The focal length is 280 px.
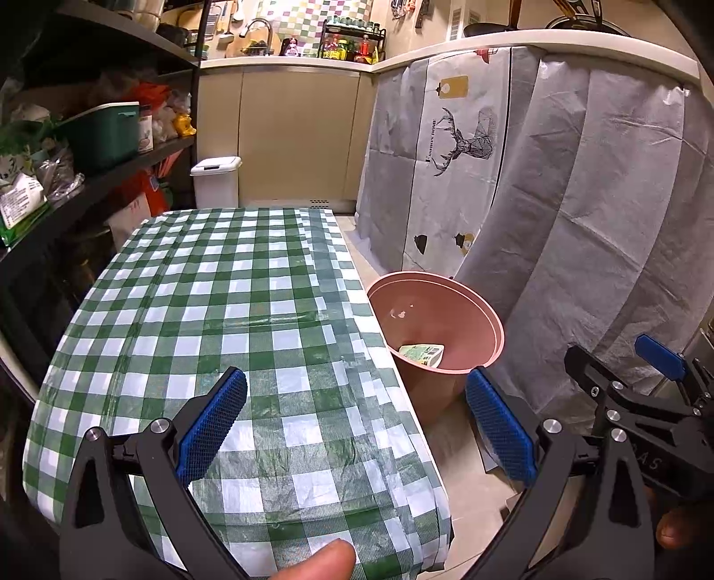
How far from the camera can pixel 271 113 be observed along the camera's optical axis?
1029 millimetres

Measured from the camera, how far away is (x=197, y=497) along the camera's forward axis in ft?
0.478

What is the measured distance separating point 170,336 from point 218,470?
0.180m

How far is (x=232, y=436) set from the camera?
202 mm

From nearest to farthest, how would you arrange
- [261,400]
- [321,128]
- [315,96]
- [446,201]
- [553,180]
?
1. [261,400]
2. [553,180]
3. [446,201]
4. [315,96]
5. [321,128]

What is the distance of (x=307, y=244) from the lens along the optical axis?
1.638 ft

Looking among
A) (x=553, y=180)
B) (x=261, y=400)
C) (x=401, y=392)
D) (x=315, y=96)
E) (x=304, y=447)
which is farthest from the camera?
(x=315, y=96)

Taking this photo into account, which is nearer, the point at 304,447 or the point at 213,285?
the point at 304,447

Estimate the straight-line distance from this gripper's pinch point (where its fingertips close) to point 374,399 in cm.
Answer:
14.7

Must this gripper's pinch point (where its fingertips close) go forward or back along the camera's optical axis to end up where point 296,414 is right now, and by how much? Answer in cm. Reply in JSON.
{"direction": "forward", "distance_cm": 10.3}

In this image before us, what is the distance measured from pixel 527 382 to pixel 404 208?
0.636 metres

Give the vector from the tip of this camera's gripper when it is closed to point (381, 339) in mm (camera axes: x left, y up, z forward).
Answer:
(-29, -24, 200)

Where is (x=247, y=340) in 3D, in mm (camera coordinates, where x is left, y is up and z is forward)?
(128, -58, 298)

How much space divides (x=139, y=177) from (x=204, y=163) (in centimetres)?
34.0

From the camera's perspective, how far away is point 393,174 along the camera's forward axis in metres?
0.888

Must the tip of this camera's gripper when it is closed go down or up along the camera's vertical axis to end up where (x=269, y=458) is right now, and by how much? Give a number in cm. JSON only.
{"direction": "down", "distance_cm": 10.8}

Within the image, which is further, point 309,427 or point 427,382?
point 427,382

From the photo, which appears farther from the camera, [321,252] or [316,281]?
[321,252]

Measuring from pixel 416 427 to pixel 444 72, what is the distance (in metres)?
0.770

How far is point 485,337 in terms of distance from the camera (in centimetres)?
46.2

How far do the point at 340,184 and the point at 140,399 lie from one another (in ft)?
4.412

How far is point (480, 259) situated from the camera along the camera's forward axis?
483 mm

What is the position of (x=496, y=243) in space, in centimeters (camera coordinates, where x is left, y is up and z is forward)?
(-25.4, 8.6, 45.1)

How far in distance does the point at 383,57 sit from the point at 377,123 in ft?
2.549

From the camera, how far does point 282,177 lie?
1250 millimetres

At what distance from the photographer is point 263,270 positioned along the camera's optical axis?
0.418 meters

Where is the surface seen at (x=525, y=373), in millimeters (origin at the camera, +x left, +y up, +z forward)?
(-308, -152, 418)
